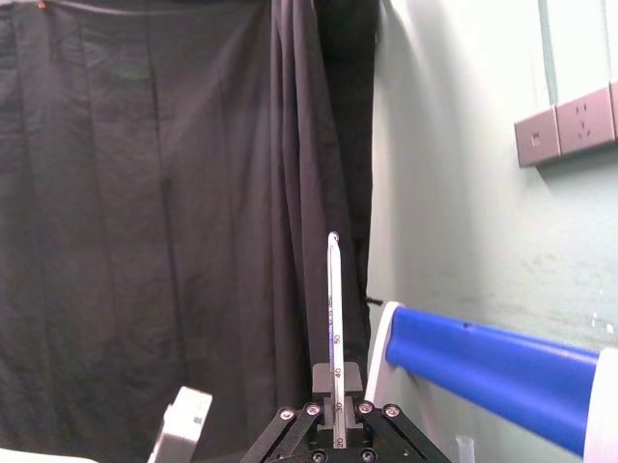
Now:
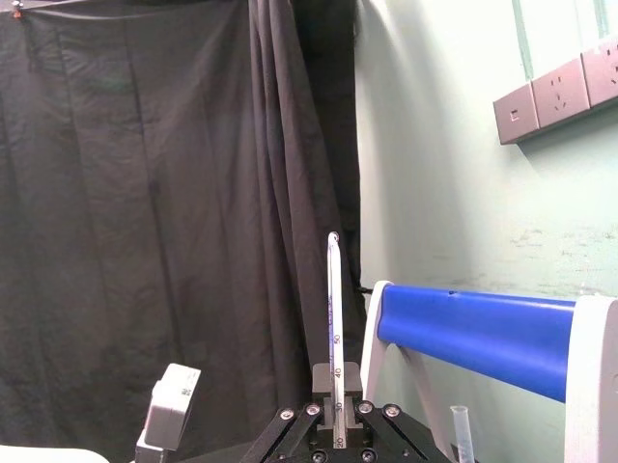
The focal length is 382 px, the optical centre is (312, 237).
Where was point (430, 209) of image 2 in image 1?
[441, 224]
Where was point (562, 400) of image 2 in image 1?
[578, 453]
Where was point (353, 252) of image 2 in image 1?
[361, 261]
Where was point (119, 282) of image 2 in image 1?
[126, 276]
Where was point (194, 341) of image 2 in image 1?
[197, 340]
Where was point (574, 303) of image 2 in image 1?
[597, 355]
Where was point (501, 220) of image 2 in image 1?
[514, 242]
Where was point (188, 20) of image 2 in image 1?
[210, 19]
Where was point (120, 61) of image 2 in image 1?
[140, 56]
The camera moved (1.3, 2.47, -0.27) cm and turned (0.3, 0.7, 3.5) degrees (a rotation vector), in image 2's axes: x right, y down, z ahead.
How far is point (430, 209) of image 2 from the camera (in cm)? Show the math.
In image 1: (441, 224)
Lens distortion: small
Corrected for the turn = (441, 224) rotated by (-0.3, -0.7, -3.5) degrees = (435, 218)
Disparity in y = 218 - 209 = 9 px, too small to triangulate
Depth by eye ≈ 100.3 cm
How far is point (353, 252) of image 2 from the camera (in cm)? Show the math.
In image 1: (361, 261)
Lens distortion: small
Corrected for the turn = (361, 261) rotated by (-0.3, -0.7, -3.5) degrees = (358, 260)
Disparity in y = 260 - 252 = 8 px, too small to triangulate
Depth by eye ≈ 117.5 cm
